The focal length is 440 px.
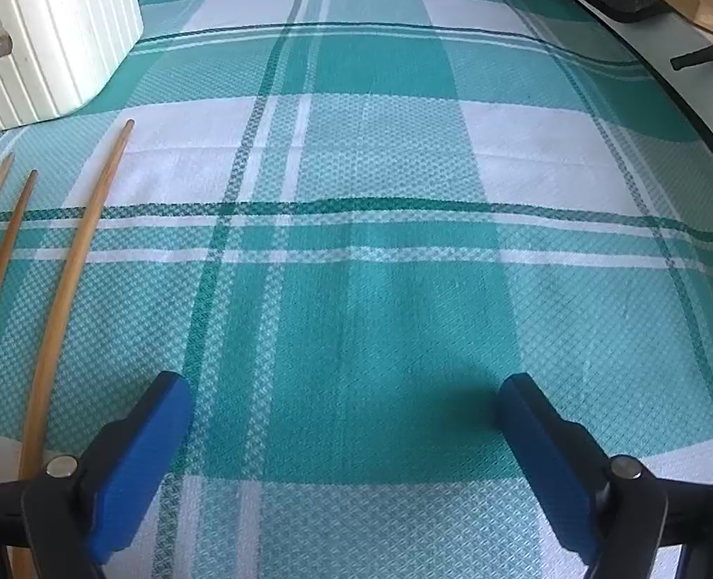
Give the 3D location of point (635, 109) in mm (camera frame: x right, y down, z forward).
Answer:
(177, -108, 214)

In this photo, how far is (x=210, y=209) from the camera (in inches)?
6.07

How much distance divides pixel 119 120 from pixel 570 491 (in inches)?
9.31

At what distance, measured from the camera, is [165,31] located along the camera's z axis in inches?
9.86

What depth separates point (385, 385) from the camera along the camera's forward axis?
0.119 metres

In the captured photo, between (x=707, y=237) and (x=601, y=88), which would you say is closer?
(x=707, y=237)

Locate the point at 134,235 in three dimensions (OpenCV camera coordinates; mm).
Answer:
(-82, -19, 146)

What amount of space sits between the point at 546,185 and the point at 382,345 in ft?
0.334

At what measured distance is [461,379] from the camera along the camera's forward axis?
0.120 m

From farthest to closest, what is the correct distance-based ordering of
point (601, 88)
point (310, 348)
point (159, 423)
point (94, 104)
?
1. point (601, 88)
2. point (94, 104)
3. point (310, 348)
4. point (159, 423)

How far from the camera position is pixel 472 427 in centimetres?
11.2

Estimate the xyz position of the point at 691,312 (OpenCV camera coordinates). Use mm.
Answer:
(132, 12, 134)

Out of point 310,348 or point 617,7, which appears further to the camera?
point 617,7

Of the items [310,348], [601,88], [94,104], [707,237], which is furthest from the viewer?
[601,88]

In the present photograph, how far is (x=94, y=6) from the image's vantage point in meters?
0.173

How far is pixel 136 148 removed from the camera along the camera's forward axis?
17.4 centimetres

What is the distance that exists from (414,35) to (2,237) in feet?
0.848

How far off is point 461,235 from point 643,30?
0.246 meters

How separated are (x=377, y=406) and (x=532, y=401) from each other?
41 mm

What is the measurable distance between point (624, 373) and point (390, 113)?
0.149 meters

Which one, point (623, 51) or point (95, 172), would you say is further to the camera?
point (623, 51)

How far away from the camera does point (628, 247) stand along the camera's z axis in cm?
15.0

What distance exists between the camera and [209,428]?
11.0 cm
